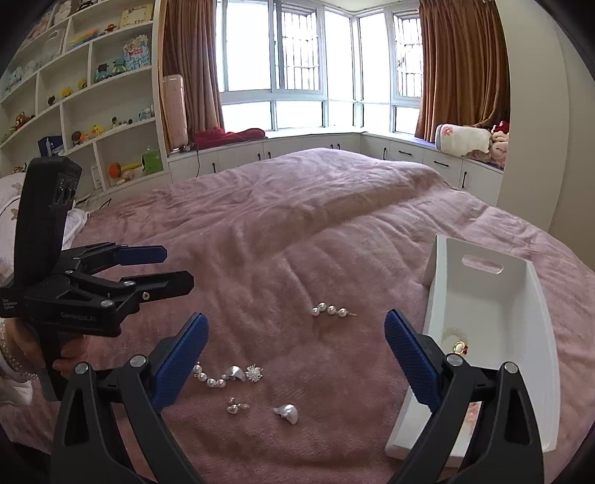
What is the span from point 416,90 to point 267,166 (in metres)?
2.215

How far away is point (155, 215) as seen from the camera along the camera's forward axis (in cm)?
66.8

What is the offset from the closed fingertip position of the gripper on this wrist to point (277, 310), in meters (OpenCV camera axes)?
(-0.028, 0.051, 0.178)

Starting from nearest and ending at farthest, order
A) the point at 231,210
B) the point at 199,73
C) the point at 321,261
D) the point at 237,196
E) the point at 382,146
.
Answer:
the point at 321,261, the point at 231,210, the point at 237,196, the point at 199,73, the point at 382,146

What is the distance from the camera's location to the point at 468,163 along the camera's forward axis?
1206 millimetres

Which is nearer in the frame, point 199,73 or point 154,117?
point 154,117

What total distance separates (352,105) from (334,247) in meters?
2.904

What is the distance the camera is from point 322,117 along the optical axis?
2.403 metres

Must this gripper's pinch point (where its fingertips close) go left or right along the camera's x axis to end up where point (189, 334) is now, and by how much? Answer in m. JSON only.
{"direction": "left", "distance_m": 0.049}

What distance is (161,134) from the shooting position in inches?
35.15

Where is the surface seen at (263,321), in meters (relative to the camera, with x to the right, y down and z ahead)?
(-0.045, 0.099, 0.292)

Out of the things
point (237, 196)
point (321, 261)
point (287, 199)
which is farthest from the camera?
point (237, 196)

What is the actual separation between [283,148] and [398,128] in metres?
1.513

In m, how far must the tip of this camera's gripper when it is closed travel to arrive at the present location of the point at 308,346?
0.164

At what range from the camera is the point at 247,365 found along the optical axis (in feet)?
0.812

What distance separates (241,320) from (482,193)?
1.699 meters

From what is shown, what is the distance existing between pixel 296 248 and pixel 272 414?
0.285 metres

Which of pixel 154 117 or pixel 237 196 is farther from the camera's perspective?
pixel 154 117

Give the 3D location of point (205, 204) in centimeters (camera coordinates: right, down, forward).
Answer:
(-29.2, -13.7, 67.5)

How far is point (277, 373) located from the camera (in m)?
0.238

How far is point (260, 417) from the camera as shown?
0.637 ft

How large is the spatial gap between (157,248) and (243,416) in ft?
0.662

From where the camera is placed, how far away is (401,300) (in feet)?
1.024

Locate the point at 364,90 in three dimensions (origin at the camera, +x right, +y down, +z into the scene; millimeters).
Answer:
(870, -2043, 2370)

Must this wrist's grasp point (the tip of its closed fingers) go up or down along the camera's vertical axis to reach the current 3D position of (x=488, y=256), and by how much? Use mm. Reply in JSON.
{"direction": "up", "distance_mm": 23}

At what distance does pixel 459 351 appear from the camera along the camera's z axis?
228 millimetres

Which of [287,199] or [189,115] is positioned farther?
[189,115]
